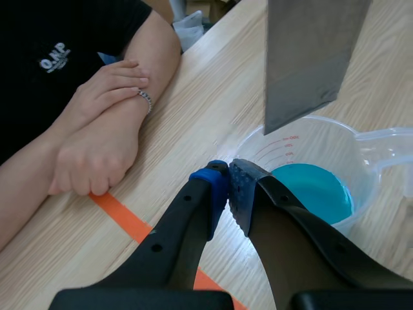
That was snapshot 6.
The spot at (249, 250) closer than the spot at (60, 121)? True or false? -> True.
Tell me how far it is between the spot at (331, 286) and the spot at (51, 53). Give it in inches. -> About 19.2 inches, straight-line.
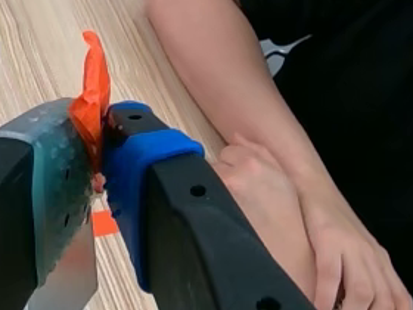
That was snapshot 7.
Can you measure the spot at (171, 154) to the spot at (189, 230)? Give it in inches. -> I'd say 0.9 inches.
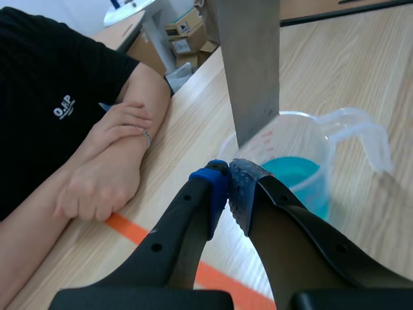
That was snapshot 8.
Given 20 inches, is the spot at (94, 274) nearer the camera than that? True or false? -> True.
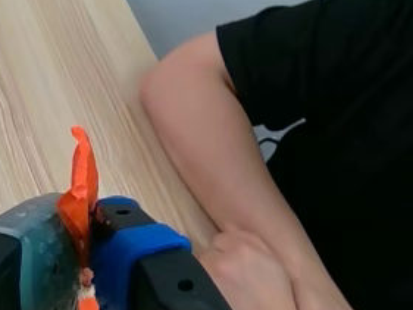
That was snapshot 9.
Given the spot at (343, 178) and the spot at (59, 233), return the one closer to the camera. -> The spot at (59, 233), I think.
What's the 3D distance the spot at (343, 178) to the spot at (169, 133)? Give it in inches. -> Around 7.0 inches, point to point.
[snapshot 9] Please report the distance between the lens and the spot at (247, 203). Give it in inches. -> It's roughly 21.5 inches from the lens.
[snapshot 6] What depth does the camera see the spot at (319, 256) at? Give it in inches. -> The camera is 2.6 inches from the spot at (319, 256).
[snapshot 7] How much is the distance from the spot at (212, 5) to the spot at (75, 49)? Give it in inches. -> Somewhere around 5.7 inches.
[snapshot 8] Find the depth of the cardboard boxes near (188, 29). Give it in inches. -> 72.0 inches or so.
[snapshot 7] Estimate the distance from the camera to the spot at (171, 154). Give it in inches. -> About 4.0 inches.
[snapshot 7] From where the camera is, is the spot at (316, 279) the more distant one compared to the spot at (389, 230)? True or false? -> False.
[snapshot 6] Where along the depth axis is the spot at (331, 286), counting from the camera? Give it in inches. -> I'd say 2.4 inches.
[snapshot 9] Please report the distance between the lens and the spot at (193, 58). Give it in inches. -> Around 23.7 inches.
